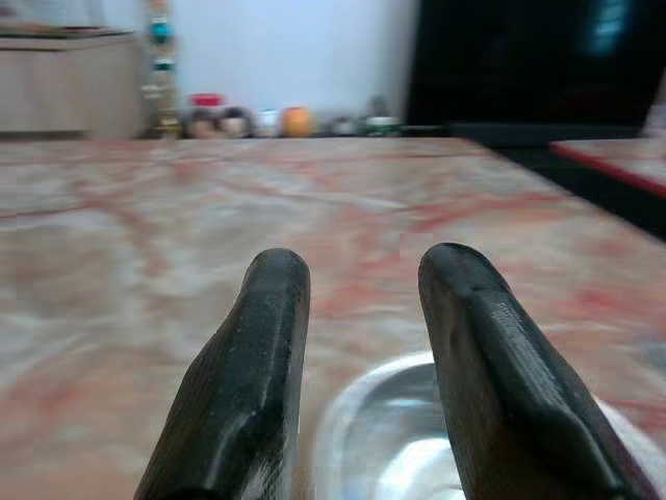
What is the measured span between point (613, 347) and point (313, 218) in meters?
0.335

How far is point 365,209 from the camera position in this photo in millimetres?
554

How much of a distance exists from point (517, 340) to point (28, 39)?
105.9 centimetres

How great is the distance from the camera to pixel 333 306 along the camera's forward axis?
36.5cm

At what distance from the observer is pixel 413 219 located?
533 mm

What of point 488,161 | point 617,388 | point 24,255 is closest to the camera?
point 617,388

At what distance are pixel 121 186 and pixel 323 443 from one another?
0.534m

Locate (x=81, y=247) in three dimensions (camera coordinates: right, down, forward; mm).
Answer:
(-267, 0, 441)

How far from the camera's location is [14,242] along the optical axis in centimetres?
44.8

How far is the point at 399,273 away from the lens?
0.418 meters

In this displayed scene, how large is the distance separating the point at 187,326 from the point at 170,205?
258 mm

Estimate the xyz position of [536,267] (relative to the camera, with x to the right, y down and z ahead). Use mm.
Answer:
(210, 21, 437)

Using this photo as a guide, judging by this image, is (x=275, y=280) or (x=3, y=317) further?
(x=3, y=317)

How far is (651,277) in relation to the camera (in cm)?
42.6

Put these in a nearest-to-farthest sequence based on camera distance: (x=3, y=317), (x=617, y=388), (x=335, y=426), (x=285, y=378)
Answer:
(x=285, y=378)
(x=335, y=426)
(x=617, y=388)
(x=3, y=317)

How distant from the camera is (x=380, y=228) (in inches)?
19.87

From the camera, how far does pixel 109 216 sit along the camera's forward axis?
0.513m

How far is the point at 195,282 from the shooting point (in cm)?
39.0

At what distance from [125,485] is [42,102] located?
90.7 centimetres

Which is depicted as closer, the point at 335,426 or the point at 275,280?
the point at 275,280

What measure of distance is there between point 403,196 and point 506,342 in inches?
21.67

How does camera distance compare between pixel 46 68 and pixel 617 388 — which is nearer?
pixel 617 388

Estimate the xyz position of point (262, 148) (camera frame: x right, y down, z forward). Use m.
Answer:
(-0.146, -0.199, 0.848)
